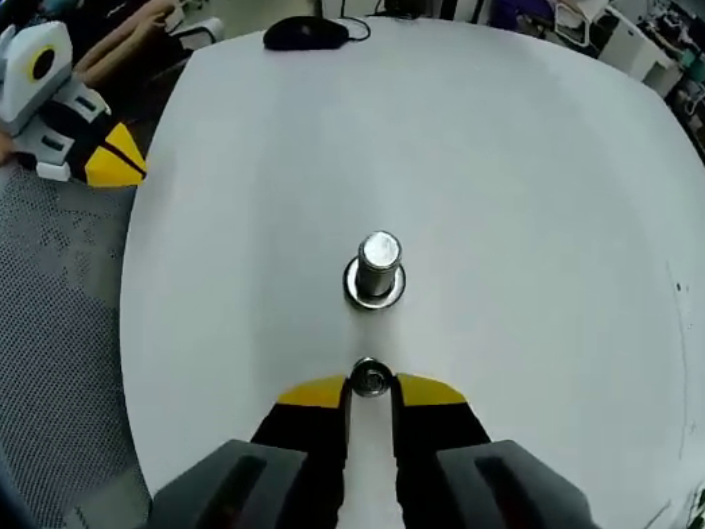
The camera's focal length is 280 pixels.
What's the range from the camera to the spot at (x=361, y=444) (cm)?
15.3 centimetres
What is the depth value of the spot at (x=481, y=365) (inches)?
6.6 inches
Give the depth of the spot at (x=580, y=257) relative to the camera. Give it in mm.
189 millimetres
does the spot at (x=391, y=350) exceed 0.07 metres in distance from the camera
yes
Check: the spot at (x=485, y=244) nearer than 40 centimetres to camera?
yes
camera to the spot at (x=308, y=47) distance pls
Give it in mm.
277 millimetres
